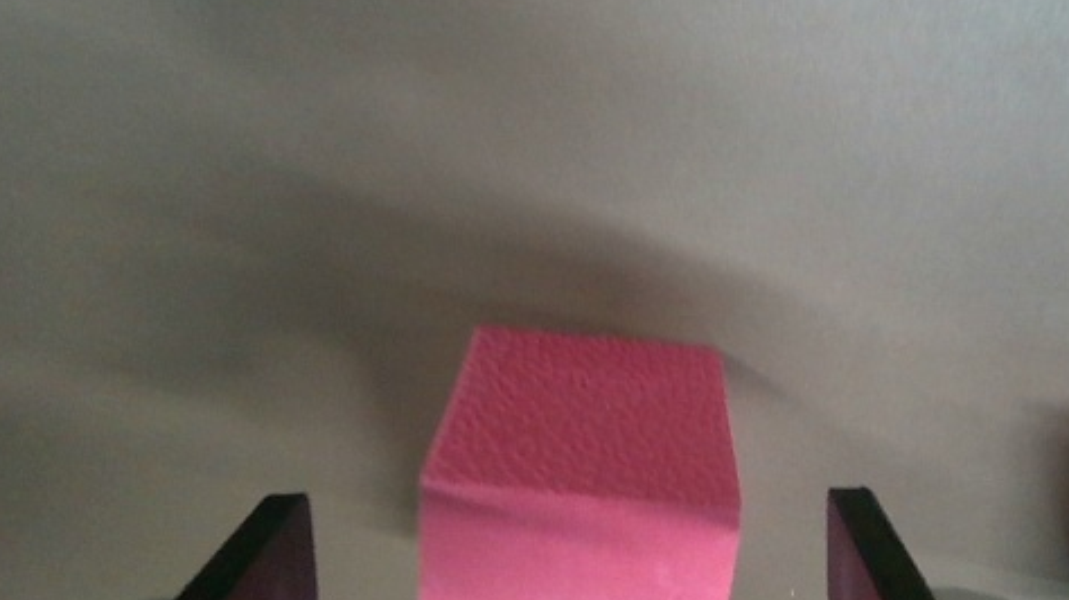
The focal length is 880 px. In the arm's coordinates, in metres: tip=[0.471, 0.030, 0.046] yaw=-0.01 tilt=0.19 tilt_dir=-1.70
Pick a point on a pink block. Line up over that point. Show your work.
Pink block: at (582, 486)
Going straight down, the gripper lands at: (572, 501)
Offset right in the picture ≈ 0.003 m
Offset up in the picture ≈ 0.007 m
Picture right, in the arm's axes = (cos(yaw), sin(yaw)) = (cos(-0.01), sin(-0.01)) = (1.000, -0.010)
Picture up, in the arm's axes = (-sin(yaw), cos(yaw)) = (0.010, 1.000)
Move = offset right × picture right + offset up × picture up = 0.003 × (1.000, -0.010) + 0.007 × (0.010, 1.000) = (0.003, 0.007) m
New position = tip + move = (0.471, 0.030) + (0.003, 0.007) = (0.474, 0.037) m
Length of the move = √(0.003² + 0.007²) = 0.008 m
Already lined up (within 0.02 m)? 0.008 < 0.02, so yes
